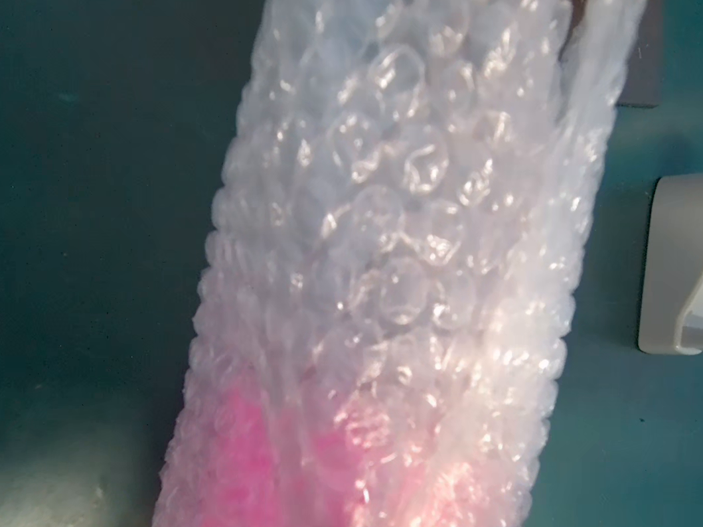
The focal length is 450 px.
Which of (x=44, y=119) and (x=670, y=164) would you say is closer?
(x=44, y=119)

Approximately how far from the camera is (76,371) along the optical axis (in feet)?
0.409

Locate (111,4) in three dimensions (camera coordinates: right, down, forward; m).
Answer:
(-0.068, -0.068, 0.129)

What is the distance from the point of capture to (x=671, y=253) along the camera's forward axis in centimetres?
29.2

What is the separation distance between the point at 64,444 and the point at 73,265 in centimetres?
4.8

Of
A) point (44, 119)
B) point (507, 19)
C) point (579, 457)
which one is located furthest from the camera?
point (579, 457)

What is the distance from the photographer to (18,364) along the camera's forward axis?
0.117 metres

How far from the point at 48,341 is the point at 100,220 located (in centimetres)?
3.5

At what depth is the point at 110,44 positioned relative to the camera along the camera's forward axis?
0.129 m

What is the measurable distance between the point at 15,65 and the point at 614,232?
0.307m

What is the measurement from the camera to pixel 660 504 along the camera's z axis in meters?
0.349

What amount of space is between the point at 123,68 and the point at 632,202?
0.302 meters

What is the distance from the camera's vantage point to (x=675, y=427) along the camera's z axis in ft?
1.171

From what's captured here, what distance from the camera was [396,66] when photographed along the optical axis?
73 mm

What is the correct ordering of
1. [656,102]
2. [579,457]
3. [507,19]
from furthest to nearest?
1. [656,102]
2. [579,457]
3. [507,19]

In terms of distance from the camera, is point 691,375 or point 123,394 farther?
point 691,375

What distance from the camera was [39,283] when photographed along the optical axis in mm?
120

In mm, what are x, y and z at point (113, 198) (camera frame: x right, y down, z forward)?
(-69, -17, 130)

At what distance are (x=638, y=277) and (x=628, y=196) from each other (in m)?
0.053

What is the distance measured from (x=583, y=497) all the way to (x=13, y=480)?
306 mm

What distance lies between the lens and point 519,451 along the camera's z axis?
0.343ft

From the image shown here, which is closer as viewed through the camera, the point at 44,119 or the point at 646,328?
the point at 44,119

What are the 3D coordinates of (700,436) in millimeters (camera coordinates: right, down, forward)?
(305, 142, 388)
